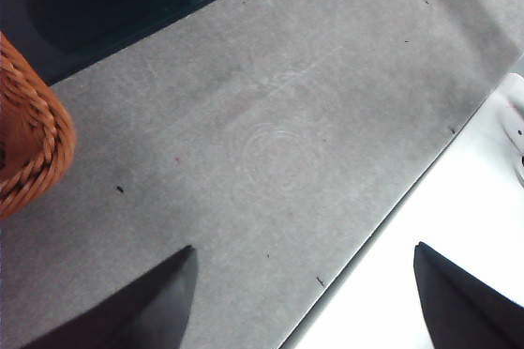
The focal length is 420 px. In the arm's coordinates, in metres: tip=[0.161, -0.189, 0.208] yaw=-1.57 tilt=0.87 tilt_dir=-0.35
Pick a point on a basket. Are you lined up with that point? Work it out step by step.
Basket: at (23, 143)
Where the gripper would land if lowered straight down: (201, 315)
Error right in the image ~ -0.114 m
Error up in the image ~ 0.083 m
Image right, in the arm's axes = (cos(yaw), sin(yaw)) = (cos(-1.57), sin(-1.57)) = (0.001, -1.000)
Image up, in the arm's axes = (-sin(yaw), cos(yaw)) = (1.000, 0.001)
Move = error right * image right + error up * image up = -0.114 * (0.001, -1.000) + 0.083 * (1.000, 0.001) = (0.083, 0.114) m
New position = tip + move = (0.161, -0.189) + (0.083, 0.114) = (0.244, -0.075) m
Distance to move = sqrt(0.083**2 + 0.114**2) = 0.141 m
Lined up (within 0.02 m)? 0.141 >= 0.02, so no
